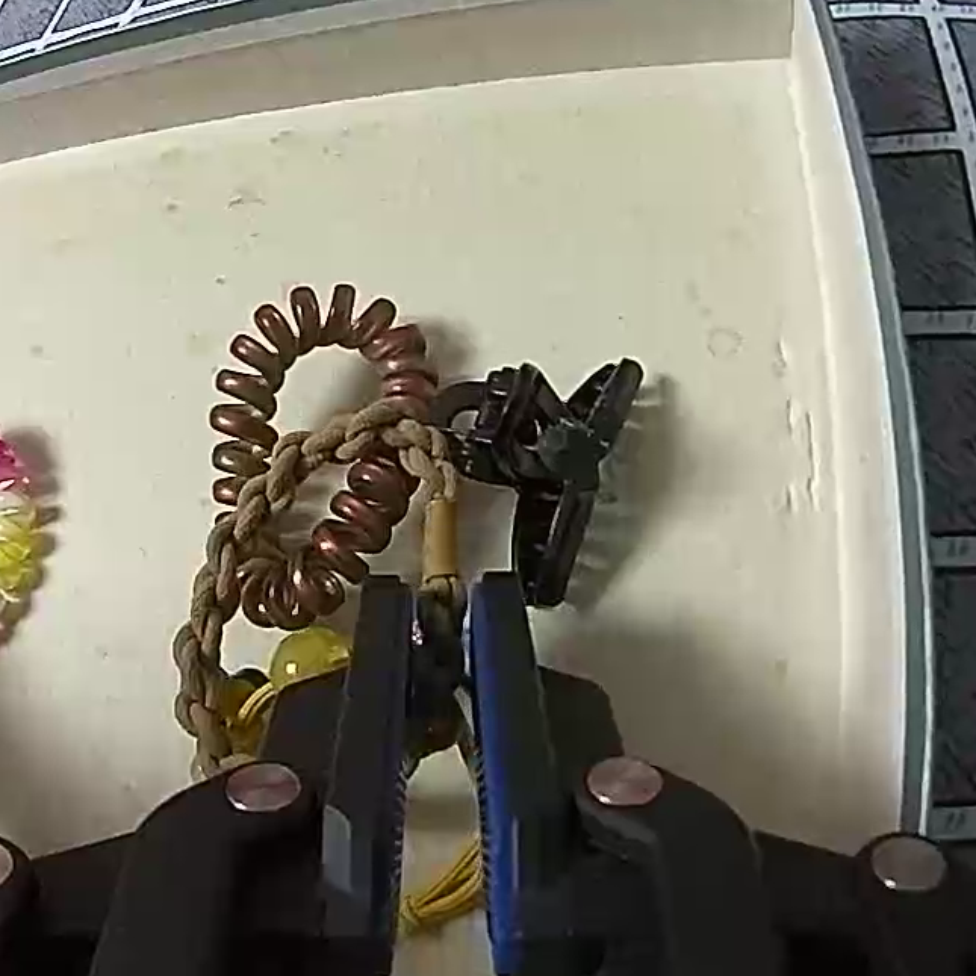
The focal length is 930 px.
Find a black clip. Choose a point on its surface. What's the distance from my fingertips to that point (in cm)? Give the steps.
Where the fingertips would meet: pixel (438, 631), depth ≈ 12.9 cm
Black clip: pixel (534, 441), depth ≈ 14.2 cm
Forward = object depth - fingertip depth = 14.2 - 12.9 = 1.3 cm
Right of the fingertips ≈ 1.5 cm
Down from the fingertips ≈ -2.6 cm
Distance = √(forward² + right² + down²) = √(1.3² + 1.5² + (-2.6)²) = 3.3 cm
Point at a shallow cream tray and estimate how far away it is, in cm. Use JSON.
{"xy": [577, 168], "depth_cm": 18.8}
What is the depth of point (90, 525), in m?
0.18
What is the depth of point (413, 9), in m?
0.19
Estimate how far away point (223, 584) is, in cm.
14.3
